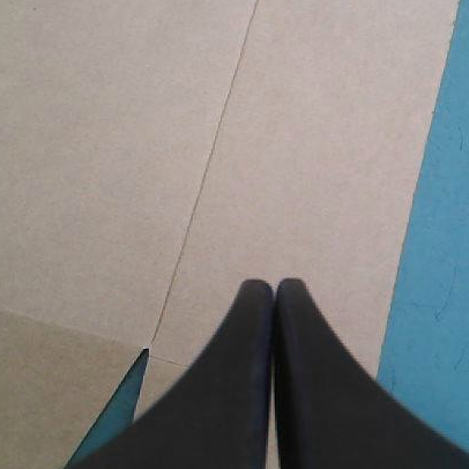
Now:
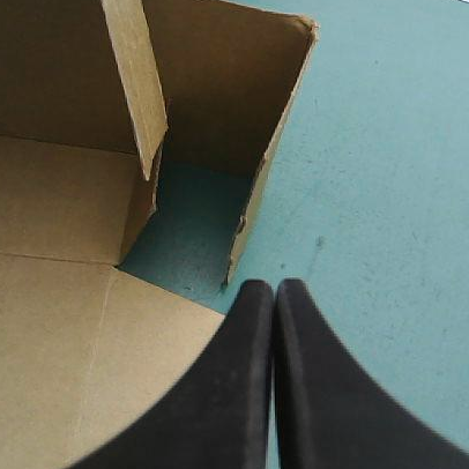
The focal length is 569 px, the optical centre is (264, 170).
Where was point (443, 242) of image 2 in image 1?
out of view
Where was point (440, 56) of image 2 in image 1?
out of view
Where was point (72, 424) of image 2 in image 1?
[132, 148]
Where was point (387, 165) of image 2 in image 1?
out of view
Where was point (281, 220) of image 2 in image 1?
out of view
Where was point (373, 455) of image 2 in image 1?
on the gripper
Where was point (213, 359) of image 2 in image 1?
on the gripper
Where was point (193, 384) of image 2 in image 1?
on the gripper
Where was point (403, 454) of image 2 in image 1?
on the gripper
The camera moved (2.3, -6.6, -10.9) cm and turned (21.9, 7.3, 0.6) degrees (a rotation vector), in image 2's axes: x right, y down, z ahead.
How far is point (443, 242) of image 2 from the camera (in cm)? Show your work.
Same point in image 1: out of view, so can't triangulate
Estimated depth ≈ 47.5 cm
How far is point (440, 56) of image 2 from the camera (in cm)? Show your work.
Same point in image 1: out of view, so can't triangulate
Estimated depth ≈ 60.0 cm
